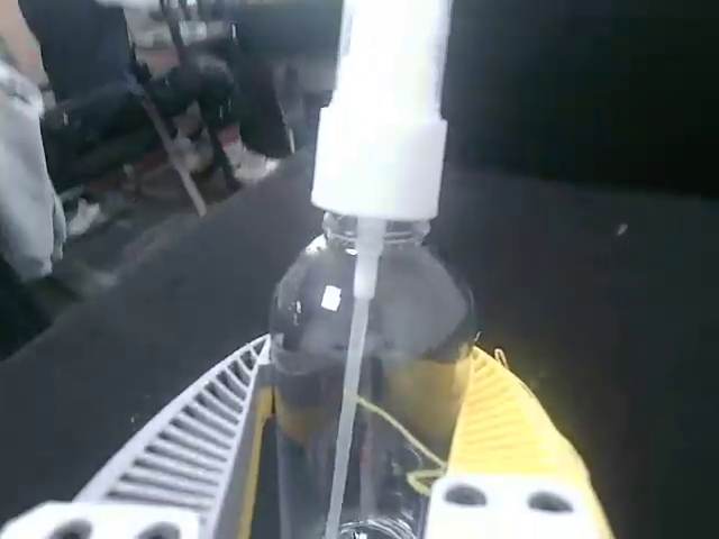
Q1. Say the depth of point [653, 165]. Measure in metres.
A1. 0.435 m

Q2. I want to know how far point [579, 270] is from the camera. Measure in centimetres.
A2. 34.9 cm

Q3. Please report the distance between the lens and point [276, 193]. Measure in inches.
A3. 20.8 in

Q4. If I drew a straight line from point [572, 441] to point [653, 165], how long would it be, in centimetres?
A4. 29.2 cm

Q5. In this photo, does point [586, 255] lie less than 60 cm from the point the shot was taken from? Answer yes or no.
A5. yes

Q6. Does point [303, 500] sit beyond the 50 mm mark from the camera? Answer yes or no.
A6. yes

